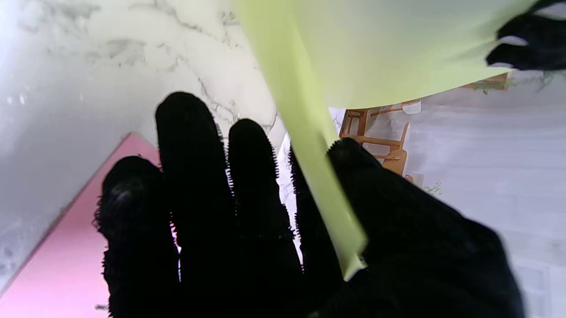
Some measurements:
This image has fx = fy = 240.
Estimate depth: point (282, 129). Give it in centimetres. 28.4
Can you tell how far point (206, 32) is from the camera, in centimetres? 16.5
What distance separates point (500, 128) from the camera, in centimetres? 60.4
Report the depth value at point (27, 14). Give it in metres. 0.090
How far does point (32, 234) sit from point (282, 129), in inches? 8.8
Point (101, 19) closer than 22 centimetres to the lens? yes
